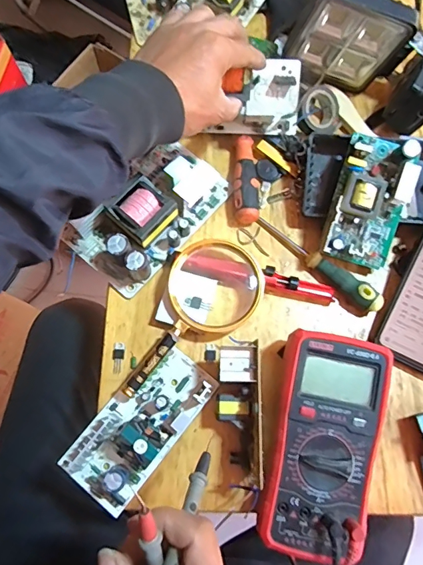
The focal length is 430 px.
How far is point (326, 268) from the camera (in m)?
0.425
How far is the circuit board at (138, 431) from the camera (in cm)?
38.2
